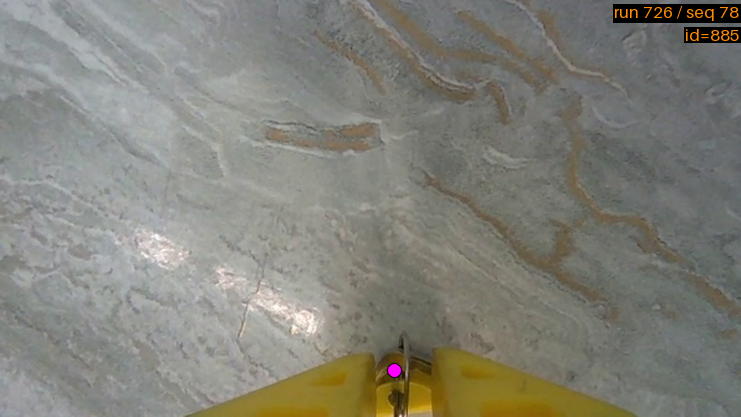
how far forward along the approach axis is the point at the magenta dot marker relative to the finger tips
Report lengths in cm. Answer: 0.6 cm.
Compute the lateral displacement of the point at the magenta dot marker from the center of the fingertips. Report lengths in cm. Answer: Left by 0.2 cm.
